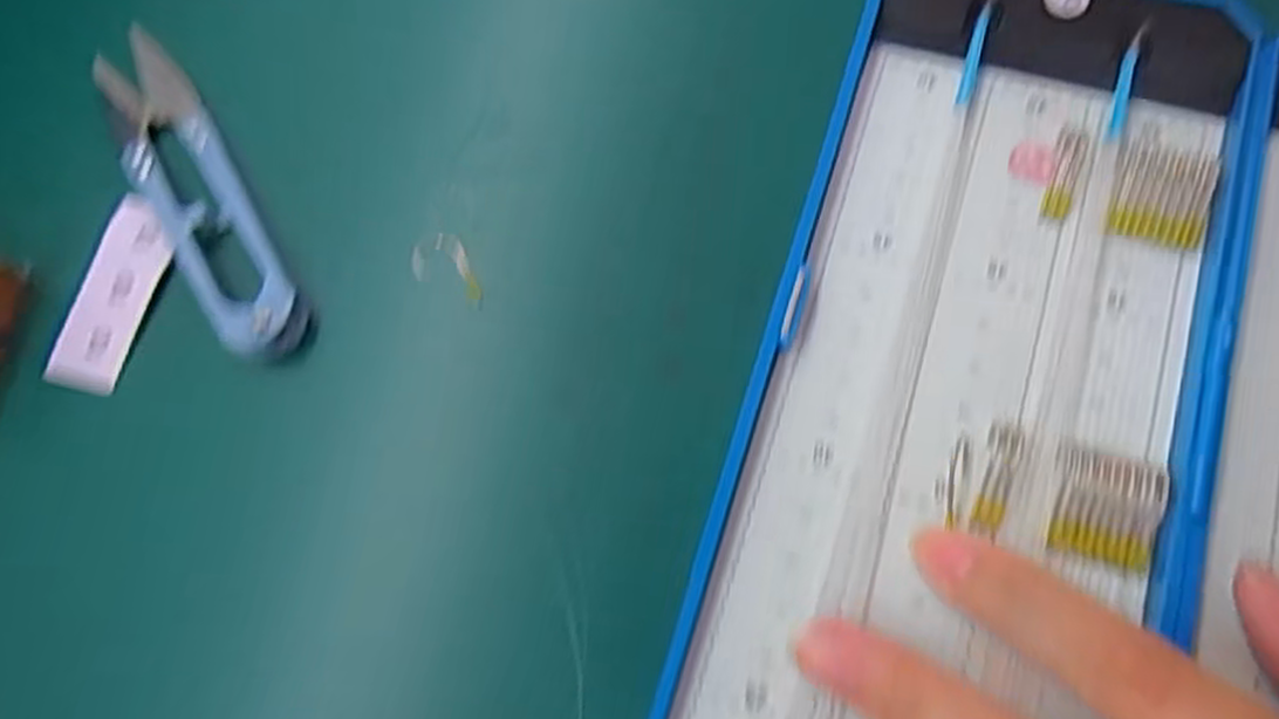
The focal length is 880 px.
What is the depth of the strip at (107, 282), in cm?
21.4
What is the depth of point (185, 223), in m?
0.210
